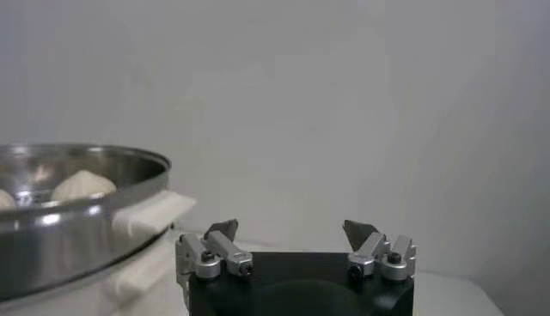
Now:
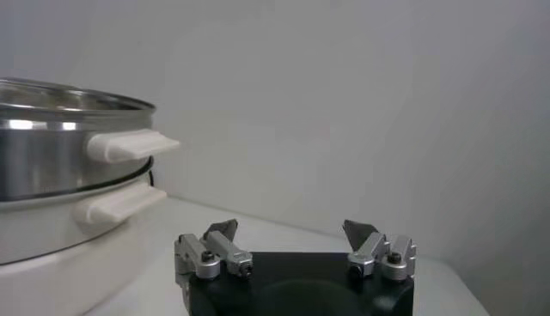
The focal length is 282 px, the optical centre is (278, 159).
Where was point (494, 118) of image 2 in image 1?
[508, 132]
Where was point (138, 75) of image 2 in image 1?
[149, 118]
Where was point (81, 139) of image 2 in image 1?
[106, 220]
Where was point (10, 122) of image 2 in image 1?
[41, 219]
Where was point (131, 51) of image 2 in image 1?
[141, 94]
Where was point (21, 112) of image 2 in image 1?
[50, 209]
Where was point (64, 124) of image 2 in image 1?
[90, 209]
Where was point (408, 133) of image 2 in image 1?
[420, 154]
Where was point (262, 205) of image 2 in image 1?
[280, 234]
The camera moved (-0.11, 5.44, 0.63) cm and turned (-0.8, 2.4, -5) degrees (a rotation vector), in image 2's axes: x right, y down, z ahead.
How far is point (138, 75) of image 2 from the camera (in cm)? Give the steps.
In image 1: (149, 118)
Lens distortion: small
Without the rotation = (149, 118) rotated by (0.8, -2.4, 5) degrees = (138, 101)
Parallax in y = 101 - 75 = 26 px
Pixels from centre = 101 - 159 = -58 px
Depth = (focal length · move down - pixels from centre · move ahead) / parallax = (282 · 5.44 - (-58) · 0.63) / 26 = (1534.08 - (-36.54)) / 26 = 1570.62 / 26 = 60.4 cm
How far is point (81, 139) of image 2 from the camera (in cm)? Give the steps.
In image 1: (106, 220)
Lens distortion: small
Without the rotation = (106, 220) rotated by (0.8, -2.4, 5) degrees = (85, 201)
Parallax in y = 201 - 139 = 62 px
Pixels from centre = 201 - 159 = 42 px
Depth = (focal length · move down - pixels from centre · move ahead) / parallax = (282 · 5.44 - 42 · 0.63) / 62 = (1534.08 - 26.46) / 62 = 1507.62 / 62 = 24.3 cm
